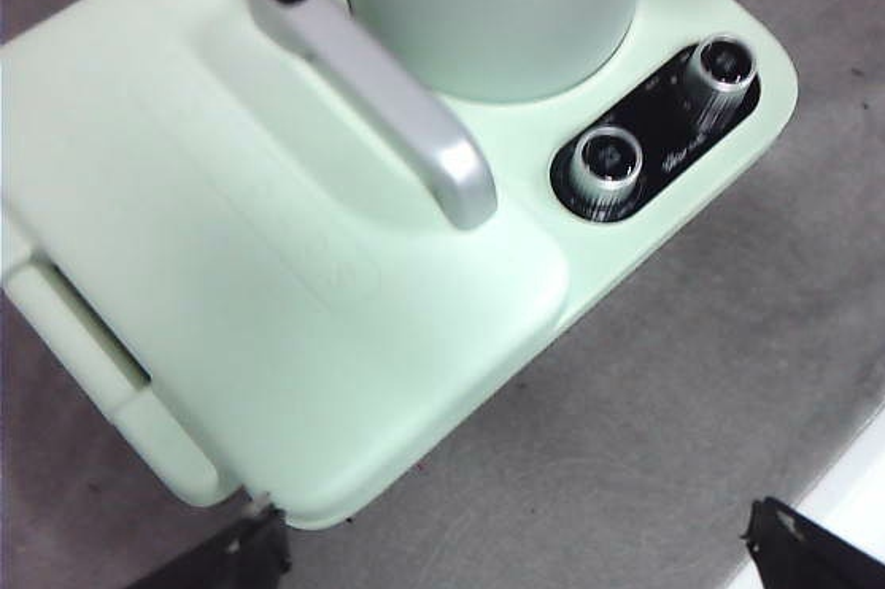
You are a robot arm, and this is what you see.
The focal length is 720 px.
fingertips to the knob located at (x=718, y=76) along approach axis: 28.4 cm
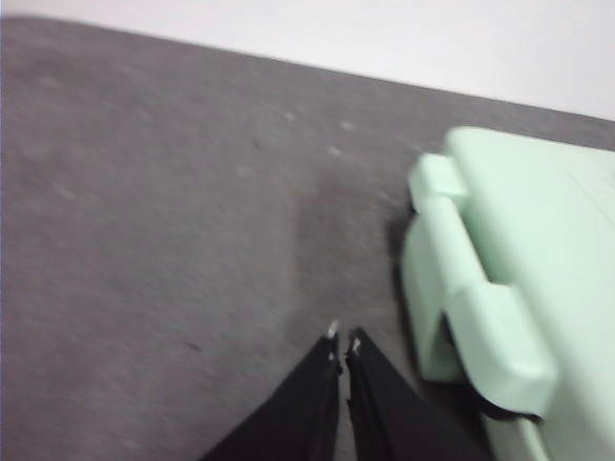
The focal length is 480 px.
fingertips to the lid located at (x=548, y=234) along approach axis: 11.5 cm
